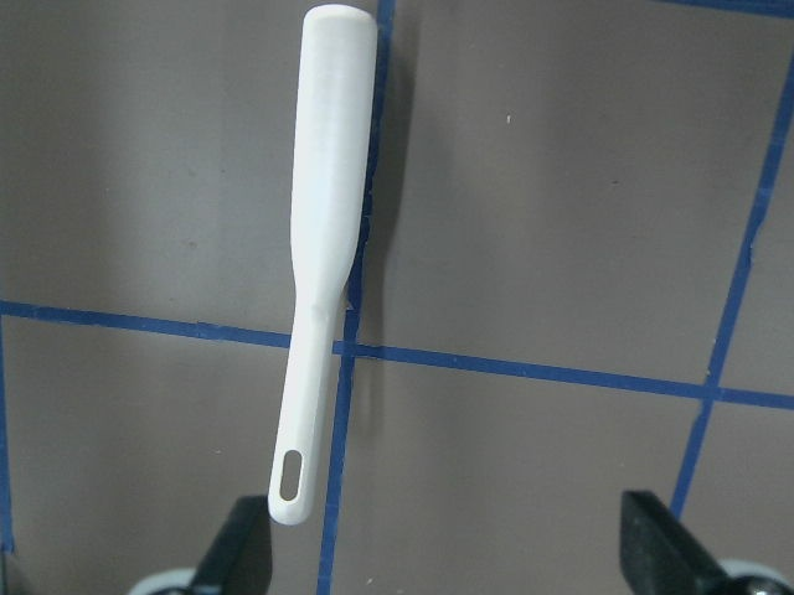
Q1. Vertical offset of the white brush handle w.r.t. gripper axis, end-effector frame.
A1. Up 0.177 m

Q2. Does the white brush handle appear on the left or right relative to the tool tip?
A2. Left

Q3. How much farther forward along the approach axis is the white brush handle than the fingertips?
A3. Around 0.141 m

